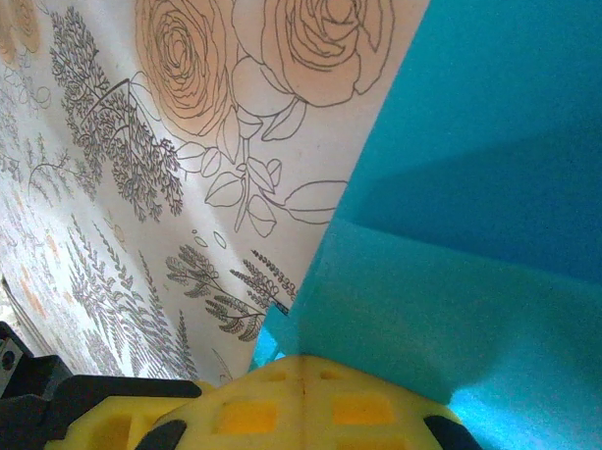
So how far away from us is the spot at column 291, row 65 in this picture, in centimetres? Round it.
It's about 7 centimetres away.
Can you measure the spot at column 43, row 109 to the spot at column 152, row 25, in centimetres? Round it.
~11 centimetres
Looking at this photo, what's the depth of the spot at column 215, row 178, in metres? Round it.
Looks like 0.09 metres.
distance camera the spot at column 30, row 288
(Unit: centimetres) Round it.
About 38 centimetres from the camera.
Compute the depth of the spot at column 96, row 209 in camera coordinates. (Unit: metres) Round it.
Close to 0.16 metres.
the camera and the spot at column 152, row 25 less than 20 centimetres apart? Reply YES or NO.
YES
